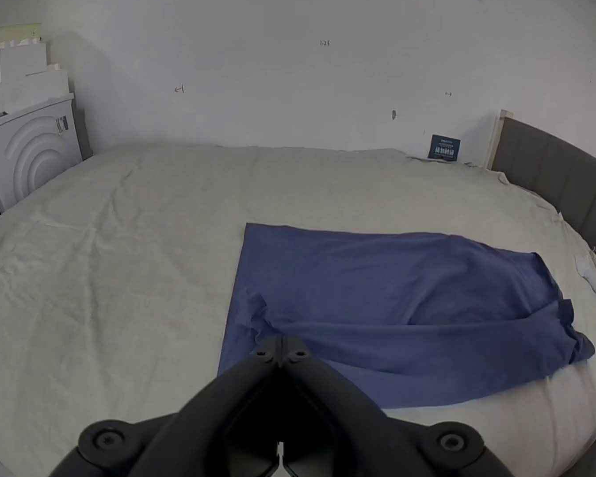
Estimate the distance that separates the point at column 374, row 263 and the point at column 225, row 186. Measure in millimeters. about 418 millimeters
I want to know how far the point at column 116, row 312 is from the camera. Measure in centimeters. about 28.8 centimeters
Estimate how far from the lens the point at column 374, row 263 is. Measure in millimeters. about 421 millimeters
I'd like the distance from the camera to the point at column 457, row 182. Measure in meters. about 0.781 meters
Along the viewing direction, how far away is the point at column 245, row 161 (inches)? about 32.0 inches
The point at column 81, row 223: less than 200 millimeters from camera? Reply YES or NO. NO
